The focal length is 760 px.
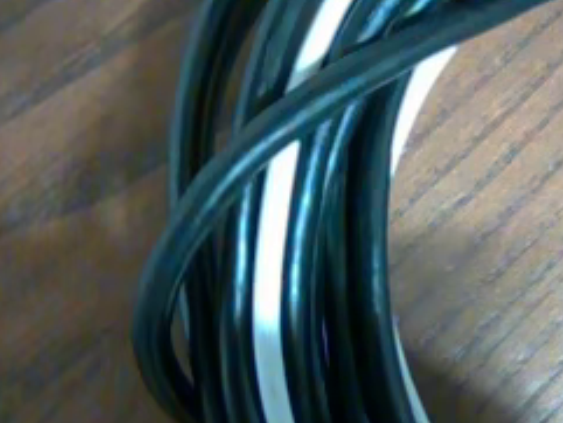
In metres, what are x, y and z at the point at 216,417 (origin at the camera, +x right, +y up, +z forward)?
(-0.008, -0.025, 0.094)

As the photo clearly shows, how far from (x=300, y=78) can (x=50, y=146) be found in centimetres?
4.0

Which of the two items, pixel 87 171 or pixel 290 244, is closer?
pixel 290 244

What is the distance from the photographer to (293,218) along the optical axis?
0.093m

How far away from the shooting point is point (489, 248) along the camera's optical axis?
0.355 feet

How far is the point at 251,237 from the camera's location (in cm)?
9.3

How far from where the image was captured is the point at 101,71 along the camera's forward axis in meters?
0.116

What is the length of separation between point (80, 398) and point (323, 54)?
0.056 meters

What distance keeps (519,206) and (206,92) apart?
48mm

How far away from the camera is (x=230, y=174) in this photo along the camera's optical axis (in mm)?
91

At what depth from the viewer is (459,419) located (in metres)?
0.103

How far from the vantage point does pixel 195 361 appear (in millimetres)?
96

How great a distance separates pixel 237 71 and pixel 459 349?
0.166 feet

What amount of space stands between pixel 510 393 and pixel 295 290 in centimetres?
3.6

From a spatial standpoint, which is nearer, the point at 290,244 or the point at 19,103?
the point at 290,244

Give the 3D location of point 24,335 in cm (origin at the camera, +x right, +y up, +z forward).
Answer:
(-3.4, -1.7, 10.9)

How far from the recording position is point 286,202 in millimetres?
93

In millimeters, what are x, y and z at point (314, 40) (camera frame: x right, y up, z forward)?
(4, 21, 95)

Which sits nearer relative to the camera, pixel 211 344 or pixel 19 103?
pixel 211 344

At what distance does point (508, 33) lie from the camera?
0.115m

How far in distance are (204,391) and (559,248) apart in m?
0.054
